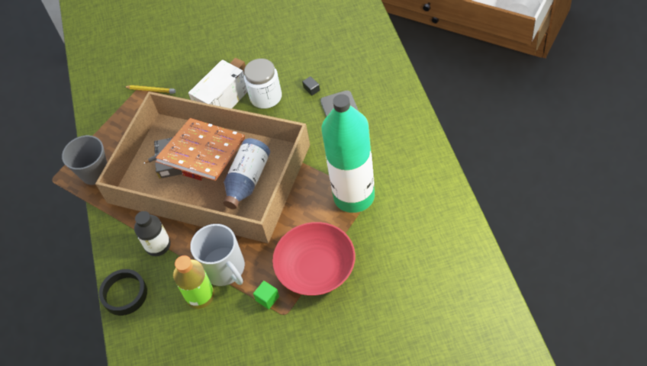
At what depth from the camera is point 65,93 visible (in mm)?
3141

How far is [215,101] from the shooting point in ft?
5.898

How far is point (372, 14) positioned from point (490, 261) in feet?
2.413

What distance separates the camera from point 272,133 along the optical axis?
1.783 m

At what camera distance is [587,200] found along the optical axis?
8.631ft

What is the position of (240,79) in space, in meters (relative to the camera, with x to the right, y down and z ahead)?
(-0.189, -0.236, 1.838)

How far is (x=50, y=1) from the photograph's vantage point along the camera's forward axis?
2.951 meters

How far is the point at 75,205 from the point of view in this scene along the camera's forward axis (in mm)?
2834

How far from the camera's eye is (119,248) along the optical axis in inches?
66.28

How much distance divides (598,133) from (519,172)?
1.055ft

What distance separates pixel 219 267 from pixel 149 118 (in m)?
0.468

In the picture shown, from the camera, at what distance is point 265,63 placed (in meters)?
1.801

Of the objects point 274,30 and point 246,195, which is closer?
point 246,195

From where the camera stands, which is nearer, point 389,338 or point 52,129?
point 389,338

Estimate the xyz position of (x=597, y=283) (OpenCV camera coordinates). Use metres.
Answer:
(0.840, 0.307, 2.464)

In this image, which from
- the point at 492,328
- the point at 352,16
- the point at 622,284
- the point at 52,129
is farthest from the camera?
the point at 52,129

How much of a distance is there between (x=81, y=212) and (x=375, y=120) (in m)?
1.420
